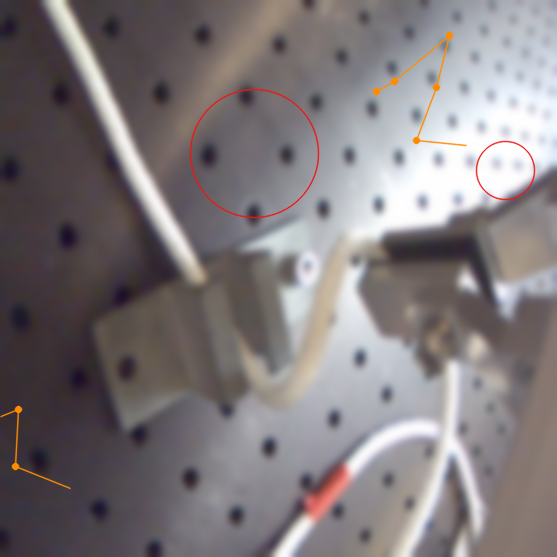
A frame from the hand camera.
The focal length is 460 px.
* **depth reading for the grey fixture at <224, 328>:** 13.5 cm
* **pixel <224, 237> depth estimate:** 16.6 cm
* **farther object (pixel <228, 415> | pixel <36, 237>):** pixel <228, 415>
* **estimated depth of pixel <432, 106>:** 23.8 cm
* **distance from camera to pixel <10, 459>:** 12.3 cm
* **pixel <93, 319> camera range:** 13.9 cm
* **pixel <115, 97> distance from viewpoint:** 14.1 cm
